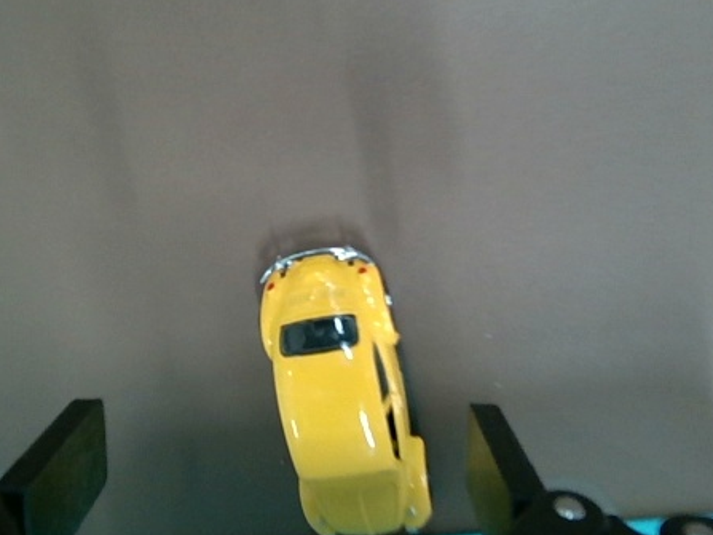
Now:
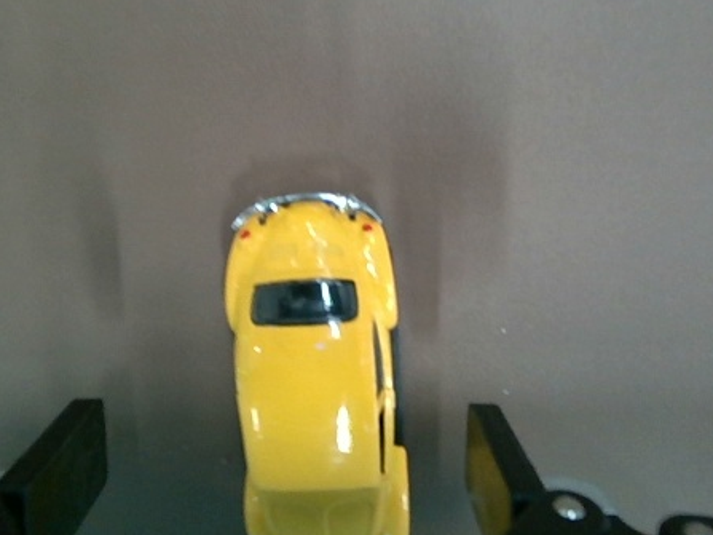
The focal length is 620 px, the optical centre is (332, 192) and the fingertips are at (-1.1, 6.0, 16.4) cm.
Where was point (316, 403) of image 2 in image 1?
[337, 410]
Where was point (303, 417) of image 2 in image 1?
[328, 421]
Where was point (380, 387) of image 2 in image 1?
[385, 393]
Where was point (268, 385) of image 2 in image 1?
[301, 400]
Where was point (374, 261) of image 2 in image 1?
[372, 294]
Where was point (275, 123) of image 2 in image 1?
[283, 196]
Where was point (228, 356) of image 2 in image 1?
[271, 378]
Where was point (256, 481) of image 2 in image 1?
[300, 473]
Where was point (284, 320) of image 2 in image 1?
[306, 350]
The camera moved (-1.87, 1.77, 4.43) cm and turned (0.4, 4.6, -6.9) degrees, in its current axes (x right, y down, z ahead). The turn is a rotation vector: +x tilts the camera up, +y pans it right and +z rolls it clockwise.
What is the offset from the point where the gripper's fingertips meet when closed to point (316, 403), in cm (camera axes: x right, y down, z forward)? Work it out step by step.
In image 1: (337, 410)
Lens distortion: small
Without the rotation = (337, 410) rotated by (-0.4, -4.6, 6.9) degrees = (261, 412)
Disparity in x = 261 − 316 = -55 px
Pixels from centre = 261 − 332 = -71 px
Depth = (focal length × move right − pixels from centre × move ahead) / disparity = (620 × (-1.87) − (-71) × 4.43) / (-55) = (-1159.4 − (-314.53)) / (-55) = -844.87 / (-55) = 15.4 cm
Right of the camera = (x − centre x) × depth / focal length = (316 − 332) × 15.4 / 620 = -0.4 cm
Down from the camera = (y − centre y) × depth / focal length = (403 − 192) × 15.4 / 620 = 5.2 cm
From the fingertips = (right, down, depth) − fingertips = (-0.4, 5.2, 15.4) − (-1.1, 6.0, 16.4) = (0.7, -0.8, -1.0) cm
Between the fingers? yes
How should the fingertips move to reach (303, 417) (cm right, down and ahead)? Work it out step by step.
In image 1: (328, 421)
Lens distortion: small
Without the rotation = (328, 421) rotated by (-0.4, -4.6, 6.9) degrees = (250, 422)
Disparity in x = 250 − 303 = -53 px
Pixels from centre = 250 − 332 = -82 px
Depth = (focal length × move right − pixels from centre × move ahead) / disparity = (620 × (-1.87) − (-82) × 4.43) / (-53) = (-1159.4 − (-363.26)) / (-53) = -796.14 / (-53) = 15.0 cm
Right of the camera = (x − centre x) × depth / focal length = (303 − 332) × 15.0 / 620 = -0.7 cm
Down from the camera = (y − centre y) × depth / focal length = (417 − 192) × 15.0 / 620 = 5.4 cm
From the fingertips = (right, down, depth) − fingertips = (-0.7, 5.4, 15.0) − (-1.1, 6.0, 16.4) = (0.4, -0.6, -1.4) cm
Between the fingers? yes
